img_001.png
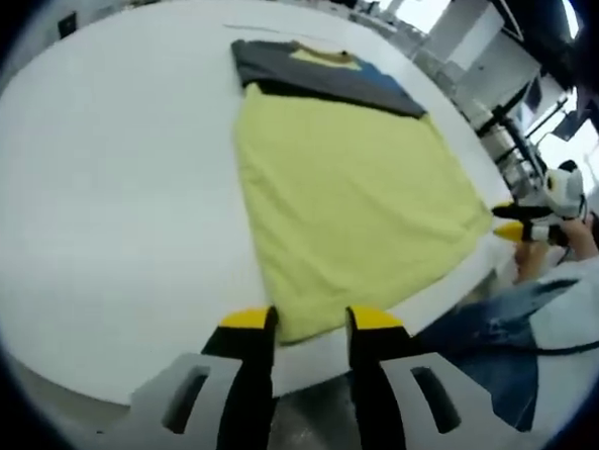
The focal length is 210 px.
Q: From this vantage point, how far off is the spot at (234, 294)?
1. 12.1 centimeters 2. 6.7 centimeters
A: 1. 12.1 centimeters
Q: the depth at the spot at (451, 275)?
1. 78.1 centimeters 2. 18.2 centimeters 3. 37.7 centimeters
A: 2. 18.2 centimeters
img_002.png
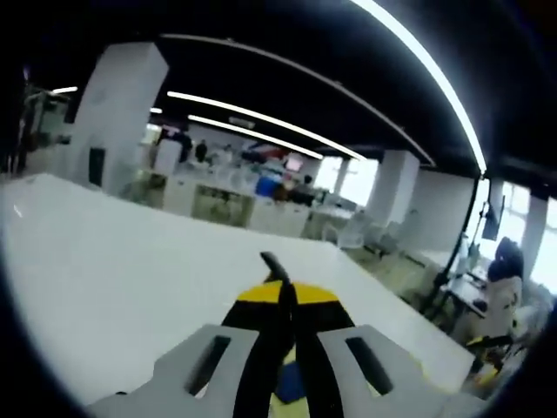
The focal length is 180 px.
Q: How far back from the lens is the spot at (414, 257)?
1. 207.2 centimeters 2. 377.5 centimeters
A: 2. 377.5 centimeters
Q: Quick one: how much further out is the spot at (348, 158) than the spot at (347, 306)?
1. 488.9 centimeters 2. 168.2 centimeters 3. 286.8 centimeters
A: 1. 488.9 centimeters
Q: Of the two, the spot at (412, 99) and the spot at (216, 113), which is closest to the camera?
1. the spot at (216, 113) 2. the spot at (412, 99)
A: 2. the spot at (412, 99)
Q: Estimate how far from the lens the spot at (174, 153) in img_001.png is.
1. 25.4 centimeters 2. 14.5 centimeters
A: 2. 14.5 centimeters
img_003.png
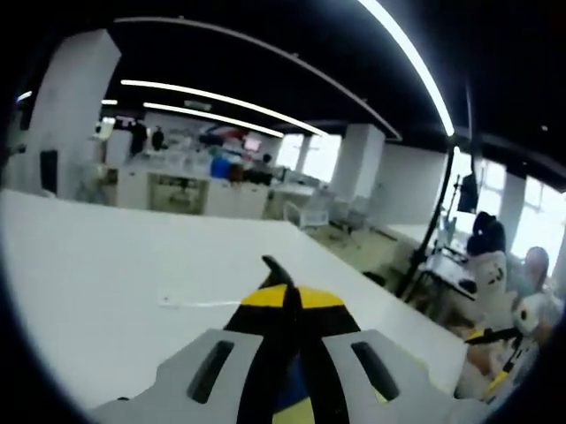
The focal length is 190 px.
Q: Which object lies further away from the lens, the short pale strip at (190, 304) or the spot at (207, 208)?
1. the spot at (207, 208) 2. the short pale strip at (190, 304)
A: 1. the spot at (207, 208)
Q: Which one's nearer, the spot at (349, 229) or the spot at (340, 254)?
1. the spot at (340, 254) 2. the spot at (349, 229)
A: 1. the spot at (340, 254)
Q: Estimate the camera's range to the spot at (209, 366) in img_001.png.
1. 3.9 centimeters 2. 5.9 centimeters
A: 2. 5.9 centimeters
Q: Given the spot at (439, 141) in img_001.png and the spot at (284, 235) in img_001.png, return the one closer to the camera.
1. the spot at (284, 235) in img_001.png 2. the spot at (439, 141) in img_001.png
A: 1. the spot at (284, 235) in img_001.png
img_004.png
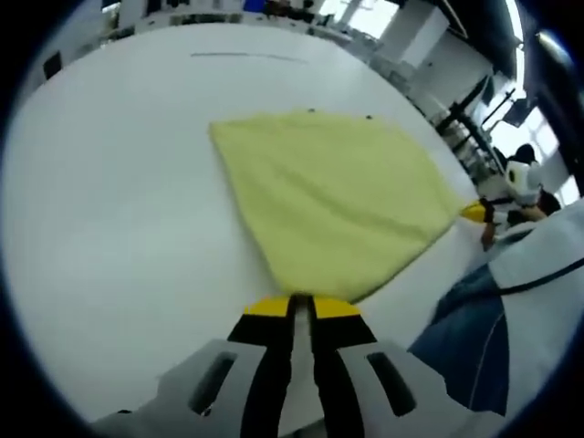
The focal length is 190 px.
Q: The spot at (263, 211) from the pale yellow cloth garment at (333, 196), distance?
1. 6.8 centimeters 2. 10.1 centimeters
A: 1. 6.8 centimeters
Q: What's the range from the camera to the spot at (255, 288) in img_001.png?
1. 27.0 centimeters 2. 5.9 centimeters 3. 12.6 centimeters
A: 3. 12.6 centimeters
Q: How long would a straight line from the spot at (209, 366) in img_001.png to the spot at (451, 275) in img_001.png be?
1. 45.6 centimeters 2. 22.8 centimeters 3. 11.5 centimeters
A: 2. 22.8 centimeters
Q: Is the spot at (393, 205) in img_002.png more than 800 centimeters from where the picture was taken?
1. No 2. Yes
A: 1. No
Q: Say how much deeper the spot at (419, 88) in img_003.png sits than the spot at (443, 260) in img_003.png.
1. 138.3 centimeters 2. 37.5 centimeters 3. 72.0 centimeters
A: 1. 138.3 centimeters
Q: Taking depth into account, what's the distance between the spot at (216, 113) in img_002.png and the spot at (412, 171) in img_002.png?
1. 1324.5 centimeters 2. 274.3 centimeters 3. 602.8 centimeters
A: 3. 602.8 centimeters
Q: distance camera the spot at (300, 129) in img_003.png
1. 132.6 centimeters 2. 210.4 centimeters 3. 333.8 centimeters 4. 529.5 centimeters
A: 4. 529.5 centimeters
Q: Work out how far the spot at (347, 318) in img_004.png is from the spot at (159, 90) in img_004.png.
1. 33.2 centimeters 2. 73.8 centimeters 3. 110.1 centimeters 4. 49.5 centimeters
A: 1. 33.2 centimeters
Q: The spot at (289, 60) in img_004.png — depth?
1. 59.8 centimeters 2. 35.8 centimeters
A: 2. 35.8 centimeters
